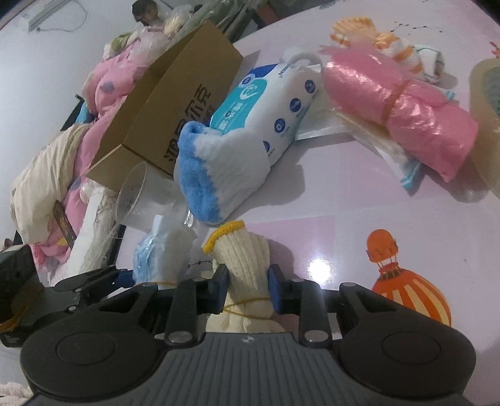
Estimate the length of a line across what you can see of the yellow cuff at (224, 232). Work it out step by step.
Actual size ~ 3.1 cm
Edges: (203, 248), (241, 220)
Size in pixels = sqrt((241 - 203)**2 + (248 - 220)**2) = 47 px
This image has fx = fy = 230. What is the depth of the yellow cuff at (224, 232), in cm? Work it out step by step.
Depth = focal length * actual size / size in pixels = 230 * 3.1 / 47 = 15.2 cm
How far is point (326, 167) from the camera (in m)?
0.18
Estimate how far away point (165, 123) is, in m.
0.26
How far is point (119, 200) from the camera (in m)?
0.26
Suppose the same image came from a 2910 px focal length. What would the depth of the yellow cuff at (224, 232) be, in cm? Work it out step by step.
Depth = focal length * actual size / size in pixels = 2910 * 3.1 / 47 = 191.9 cm
